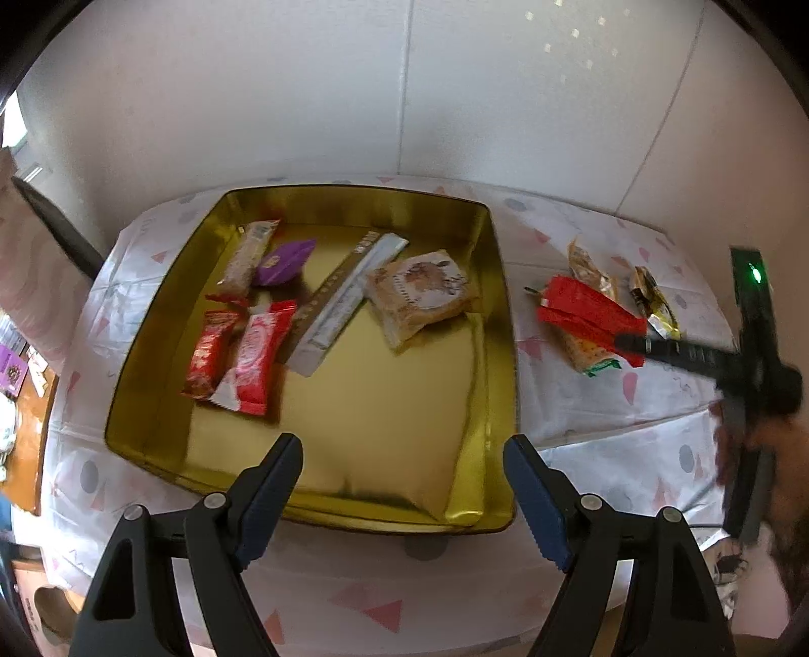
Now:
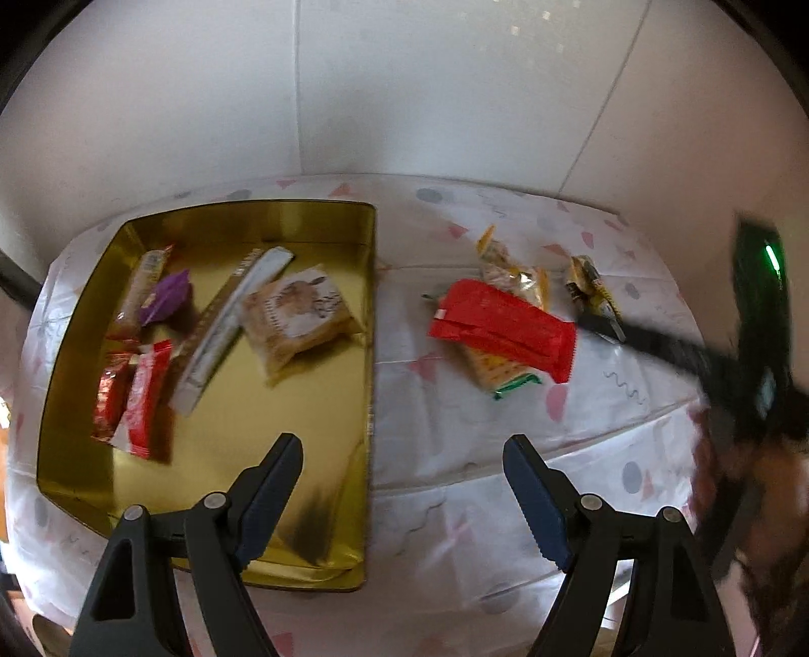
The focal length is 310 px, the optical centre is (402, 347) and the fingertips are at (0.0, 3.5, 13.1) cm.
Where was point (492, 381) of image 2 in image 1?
[586, 361]
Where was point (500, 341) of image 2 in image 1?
[592, 328]
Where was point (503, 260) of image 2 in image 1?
[587, 264]
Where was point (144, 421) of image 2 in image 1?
[262, 376]
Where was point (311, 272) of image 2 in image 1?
[436, 256]
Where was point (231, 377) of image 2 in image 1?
[353, 342]
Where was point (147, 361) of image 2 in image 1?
[265, 319]
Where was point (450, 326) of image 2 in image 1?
[553, 313]
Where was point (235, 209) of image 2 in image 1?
[353, 193]
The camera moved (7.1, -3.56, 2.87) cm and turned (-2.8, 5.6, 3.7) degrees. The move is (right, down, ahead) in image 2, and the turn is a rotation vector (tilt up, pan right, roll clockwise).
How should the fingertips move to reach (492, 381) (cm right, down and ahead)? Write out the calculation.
Match in image 1: (586, 361)
Lens distortion: too large to triangulate
Depth by eye ≈ 22.4 cm
Right of the camera ≈ 6.7 cm
Down from the camera ≈ 2.5 cm
From the fingertips = (right, down, depth) − fingertips = (6.7, 2.5, 22.4) − (0.0, 3.5, 13.1) = (6.7, -1.0, 9.3) cm
Between the fingers? no
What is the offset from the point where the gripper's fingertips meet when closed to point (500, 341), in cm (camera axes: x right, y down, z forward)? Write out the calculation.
Match in image 1: (592, 328)
Lens distortion: too large to triangulate
Depth by eye ≈ 22.4 cm
Right of the camera ≈ 7.4 cm
Down from the camera ≈ -0.5 cm
From the fingertips = (right, down, depth) − fingertips = (7.4, -0.5, 22.4) − (0.0, 3.5, 13.1) = (7.4, -4.0, 9.3) cm
Between the fingers? no
